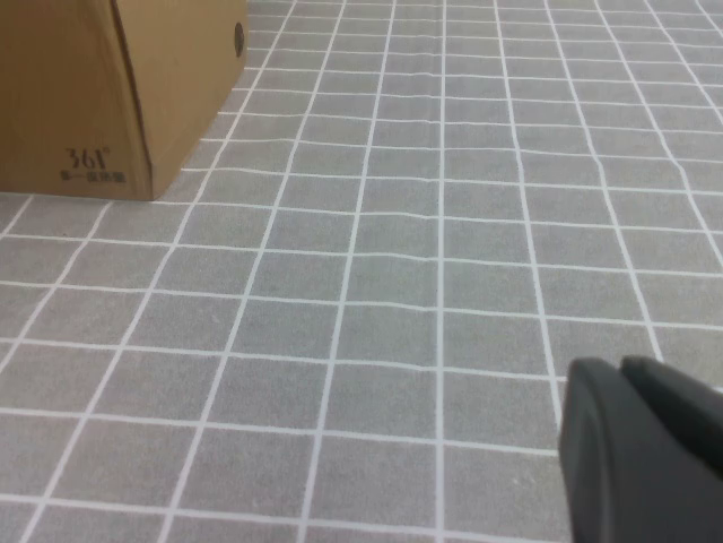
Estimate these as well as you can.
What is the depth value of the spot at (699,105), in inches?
19.2 inches

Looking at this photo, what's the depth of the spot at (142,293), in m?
0.338 metres

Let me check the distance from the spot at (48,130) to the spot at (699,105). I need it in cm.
43.1 centimetres

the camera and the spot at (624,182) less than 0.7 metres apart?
yep

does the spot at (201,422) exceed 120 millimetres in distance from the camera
yep

